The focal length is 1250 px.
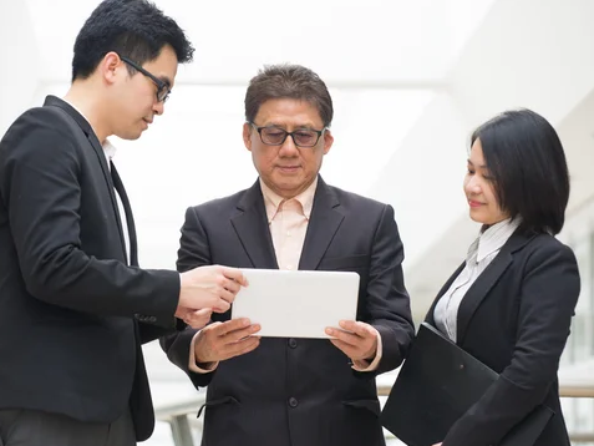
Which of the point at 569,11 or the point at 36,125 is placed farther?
the point at 569,11

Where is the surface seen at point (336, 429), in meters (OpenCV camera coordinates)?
(0.13, 0.68, 4.14)

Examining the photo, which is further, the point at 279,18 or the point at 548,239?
the point at 279,18

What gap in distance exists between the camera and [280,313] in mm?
3804

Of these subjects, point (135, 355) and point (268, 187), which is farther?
point (268, 187)

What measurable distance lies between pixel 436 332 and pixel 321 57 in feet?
33.6

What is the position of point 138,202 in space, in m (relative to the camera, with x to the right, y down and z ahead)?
(-2.43, -0.32, 19.17)

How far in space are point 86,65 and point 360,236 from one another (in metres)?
1.10

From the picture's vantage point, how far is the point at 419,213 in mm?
18000

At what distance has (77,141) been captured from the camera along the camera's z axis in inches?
141

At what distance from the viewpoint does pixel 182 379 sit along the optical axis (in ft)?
94.6

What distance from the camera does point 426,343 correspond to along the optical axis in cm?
398

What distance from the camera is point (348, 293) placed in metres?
3.80

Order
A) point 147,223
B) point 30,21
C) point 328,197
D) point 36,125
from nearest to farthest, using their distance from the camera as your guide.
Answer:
point 36,125 → point 328,197 → point 30,21 → point 147,223

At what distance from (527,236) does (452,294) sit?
12.5 inches

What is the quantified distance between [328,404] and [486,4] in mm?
8530

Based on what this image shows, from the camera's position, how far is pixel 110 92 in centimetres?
384

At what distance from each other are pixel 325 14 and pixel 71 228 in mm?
10625

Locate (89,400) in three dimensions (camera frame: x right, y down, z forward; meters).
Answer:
(-0.58, 0.49, 3.47)

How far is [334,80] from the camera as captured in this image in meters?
14.0

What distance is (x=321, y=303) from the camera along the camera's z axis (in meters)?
3.80

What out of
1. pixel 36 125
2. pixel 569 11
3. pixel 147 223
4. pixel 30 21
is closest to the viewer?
pixel 36 125

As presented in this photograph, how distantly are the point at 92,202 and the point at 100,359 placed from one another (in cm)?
45
